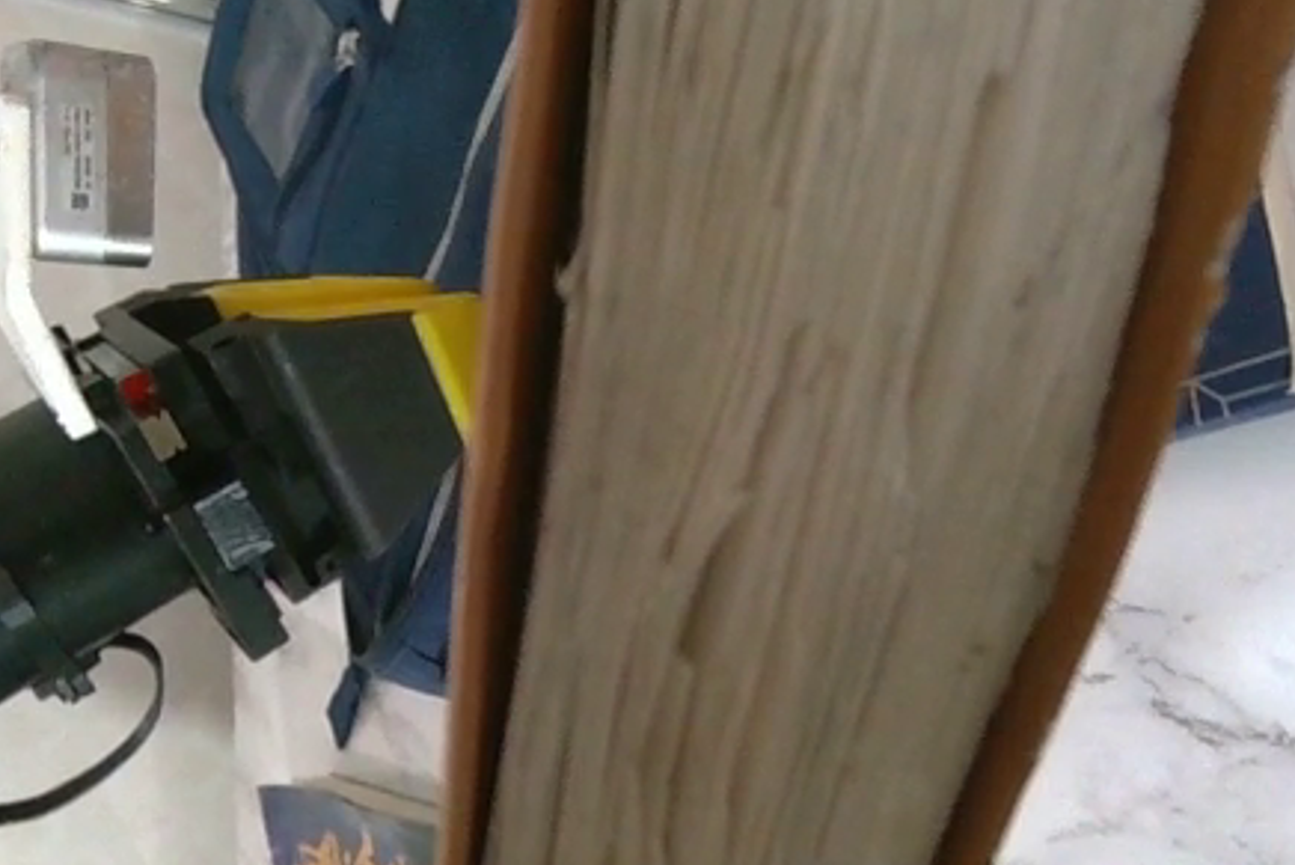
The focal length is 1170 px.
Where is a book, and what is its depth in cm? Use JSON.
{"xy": [886, 141], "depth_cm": 4.3}
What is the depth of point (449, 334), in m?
0.272
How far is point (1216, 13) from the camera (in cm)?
4.1
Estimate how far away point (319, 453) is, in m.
0.263
